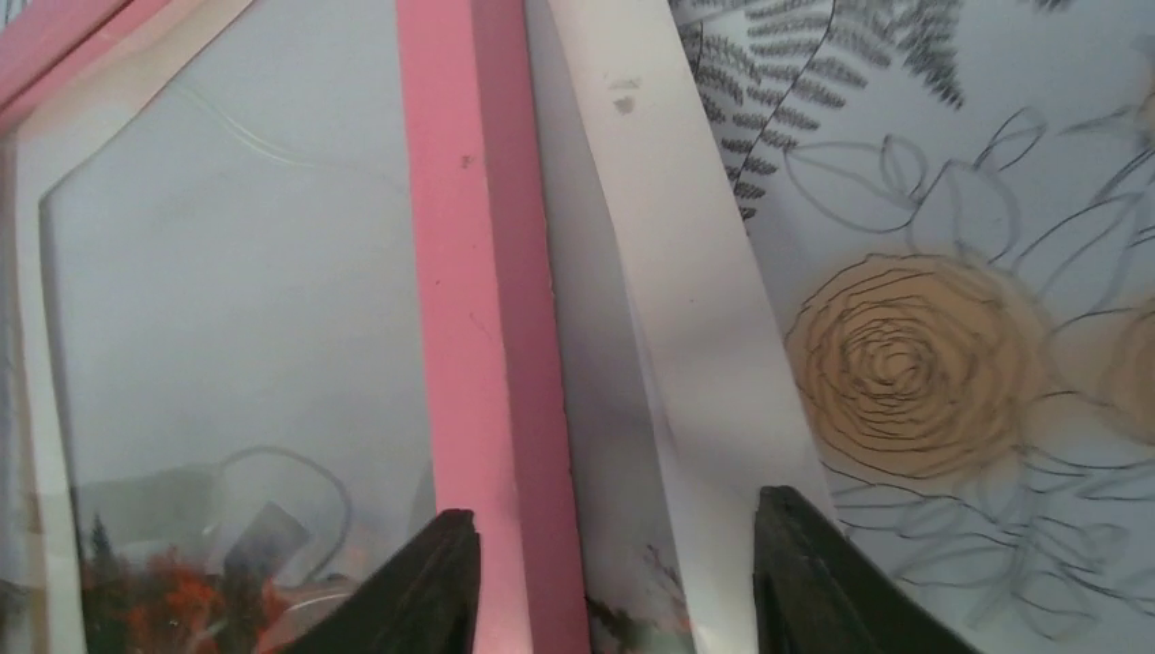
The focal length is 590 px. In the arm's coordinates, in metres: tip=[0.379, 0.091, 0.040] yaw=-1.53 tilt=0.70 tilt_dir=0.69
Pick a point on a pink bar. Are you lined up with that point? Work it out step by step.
Pink bar: pixel (478, 211)
Going straight down, the gripper lands at: (656, 509)
Gap right in the image ≈ -0.027 m
Gap up in the image ≈ 0.059 m
Image right, in the arm's axes = (cos(yaw), sin(yaw)) = (cos(-1.53), sin(-1.53)) = (0.041, -0.999)
Image up, in the arm's axes = (-sin(yaw), cos(yaw)) = (0.999, 0.041)
Move = gap right × image right + gap up × image up = -0.027 × (0.041, -0.999) + 0.059 × (0.999, 0.041) = (0.058, 0.029) m
Goal = tip + move = (0.379, 0.091) + (0.058, 0.029) = (0.437, 0.120) m
Length of the move = √(0.058² + 0.029²) = 0.065 m
Lined up (within 0.02 m)? 0.065 ≥ 0.02, so no
